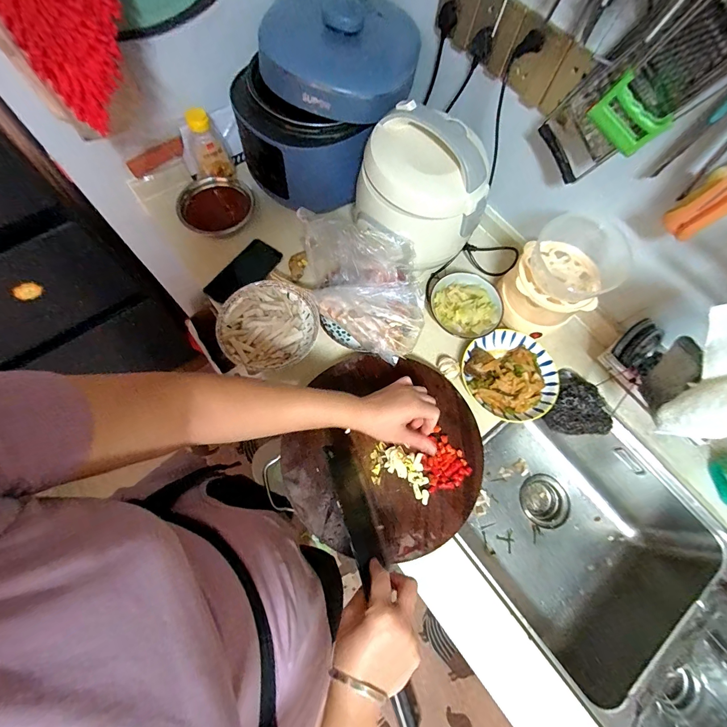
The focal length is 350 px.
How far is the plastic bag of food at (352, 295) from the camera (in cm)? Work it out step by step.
Edges: (299, 210), (411, 352)
Real size ≈ 31.9 cm
Size in the image = √((411 - 299)² + (352 - 210)²) = 181 px
Depth = focal length × real size / size in the image = 350 × 31.9 / 181 = 61.7 cm
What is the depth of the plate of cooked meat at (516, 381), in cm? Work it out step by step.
Edges: (460, 374), (559, 375)
Real size ≈ 18.0 cm
Size in the image = √((559 - 460)² + (375 - 374)²) = 99 px
Depth = focal length × real size / size in the image = 350 × 18.0 / 99 = 63.6 cm
